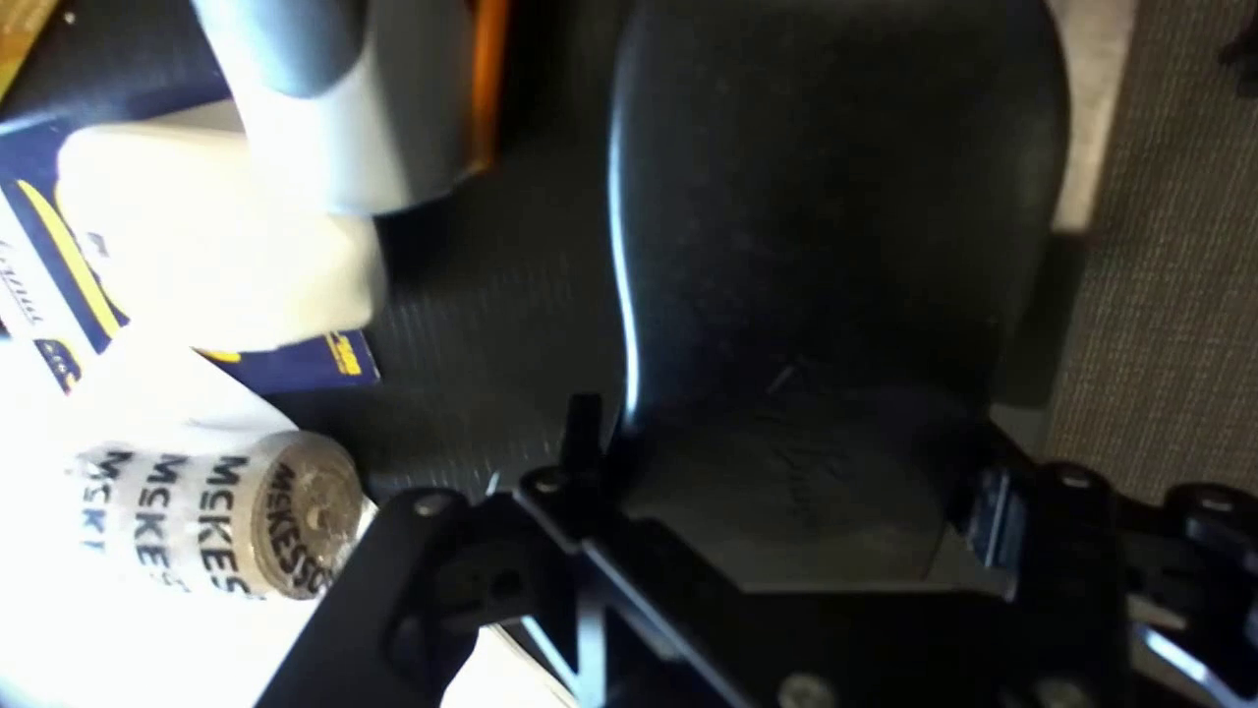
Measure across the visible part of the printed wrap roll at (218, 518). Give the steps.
True size: about 3.9 cm
Endpoints: (214, 455), (223, 591)
Apparent size = sqrt((223 - 214)^2 + (591 - 455)^2) = 136 px
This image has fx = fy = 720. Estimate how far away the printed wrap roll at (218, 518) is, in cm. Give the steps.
Distance = focal length * true size / apparent size = 720 * 3.9 / 136 = 20.6 cm
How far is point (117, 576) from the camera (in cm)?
21.9
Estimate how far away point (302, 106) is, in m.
0.12
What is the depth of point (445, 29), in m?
0.13
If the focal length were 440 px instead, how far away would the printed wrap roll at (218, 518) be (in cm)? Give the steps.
Distance = focal length * true size / apparent size = 440 * 3.9 / 136 = 12.6 cm
